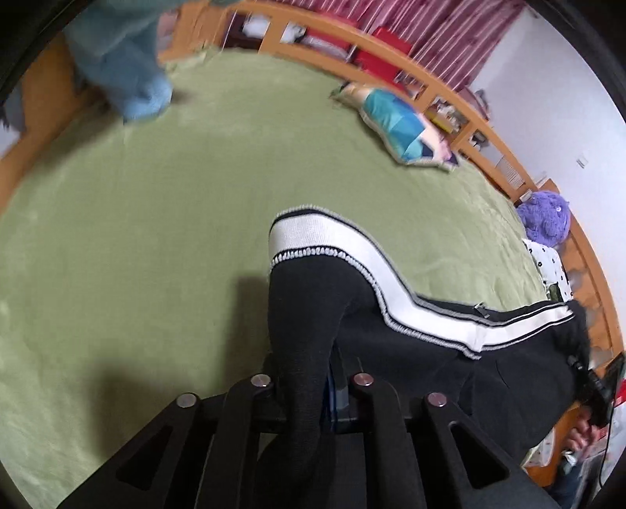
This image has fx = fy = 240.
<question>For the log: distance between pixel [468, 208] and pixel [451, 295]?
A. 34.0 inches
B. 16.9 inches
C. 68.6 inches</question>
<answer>B</answer>
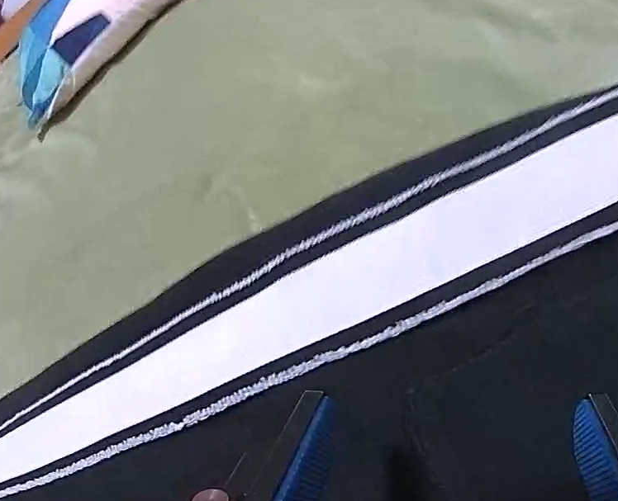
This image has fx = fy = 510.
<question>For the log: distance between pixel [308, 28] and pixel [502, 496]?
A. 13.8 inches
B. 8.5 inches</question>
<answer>A</answer>
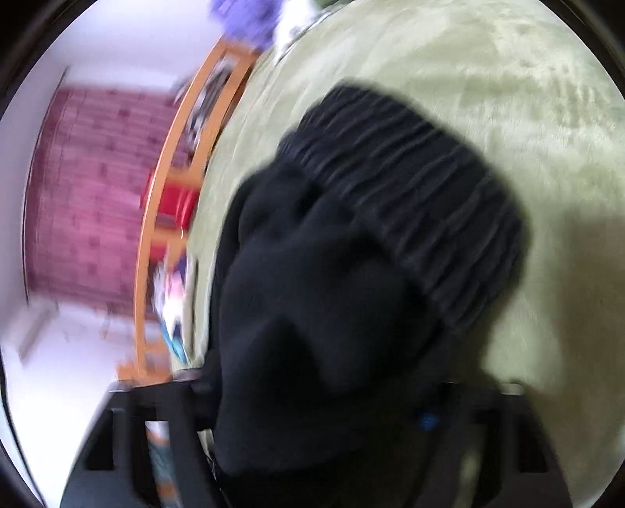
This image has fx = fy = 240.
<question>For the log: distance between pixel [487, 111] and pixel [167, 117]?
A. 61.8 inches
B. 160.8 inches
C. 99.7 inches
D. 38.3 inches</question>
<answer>C</answer>
